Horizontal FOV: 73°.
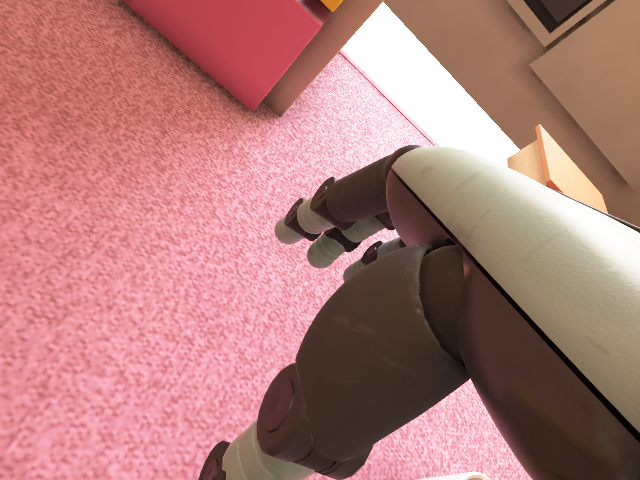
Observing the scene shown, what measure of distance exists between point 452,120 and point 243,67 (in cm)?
59.3

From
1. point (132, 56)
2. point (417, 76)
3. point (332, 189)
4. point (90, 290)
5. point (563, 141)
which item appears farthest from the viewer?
point (563, 141)

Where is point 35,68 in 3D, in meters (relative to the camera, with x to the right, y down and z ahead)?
(-0.230, -0.139, 0.348)

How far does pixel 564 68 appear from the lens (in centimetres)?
214.7

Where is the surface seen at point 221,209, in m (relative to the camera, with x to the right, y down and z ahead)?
(-0.092, -0.029, 0.404)

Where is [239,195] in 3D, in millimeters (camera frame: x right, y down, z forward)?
(-80, -44, 426)

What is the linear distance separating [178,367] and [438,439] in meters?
0.288

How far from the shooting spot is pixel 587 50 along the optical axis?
2069 mm

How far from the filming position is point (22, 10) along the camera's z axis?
14.36 inches

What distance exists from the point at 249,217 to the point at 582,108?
2.428m

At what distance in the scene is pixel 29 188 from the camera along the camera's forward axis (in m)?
0.303

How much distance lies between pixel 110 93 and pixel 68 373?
0.803 ft

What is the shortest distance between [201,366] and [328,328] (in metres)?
0.267

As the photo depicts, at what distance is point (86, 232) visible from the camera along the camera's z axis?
315mm

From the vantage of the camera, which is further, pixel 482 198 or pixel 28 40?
pixel 28 40

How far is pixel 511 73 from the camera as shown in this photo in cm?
230.1

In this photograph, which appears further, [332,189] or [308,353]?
[332,189]

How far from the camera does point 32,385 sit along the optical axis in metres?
0.254

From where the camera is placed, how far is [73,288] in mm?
292

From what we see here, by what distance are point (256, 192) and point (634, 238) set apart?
0.398 m

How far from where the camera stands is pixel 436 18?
2.213m

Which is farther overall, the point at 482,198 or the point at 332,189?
the point at 332,189

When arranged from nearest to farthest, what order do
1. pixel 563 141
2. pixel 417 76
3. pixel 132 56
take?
pixel 132 56 → pixel 417 76 → pixel 563 141
